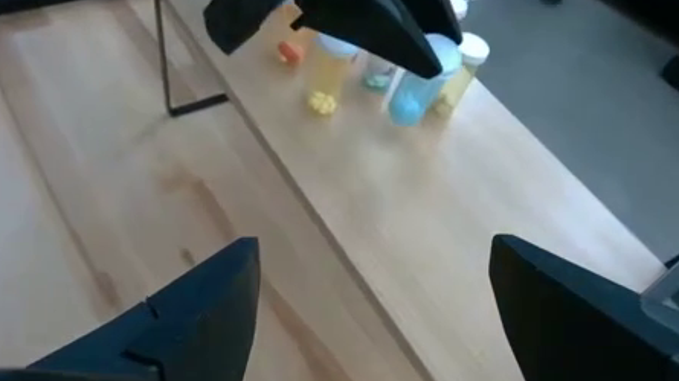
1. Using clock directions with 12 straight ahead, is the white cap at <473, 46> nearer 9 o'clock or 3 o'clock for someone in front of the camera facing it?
9 o'clock
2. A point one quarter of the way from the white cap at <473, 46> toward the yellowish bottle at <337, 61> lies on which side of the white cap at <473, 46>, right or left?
Left
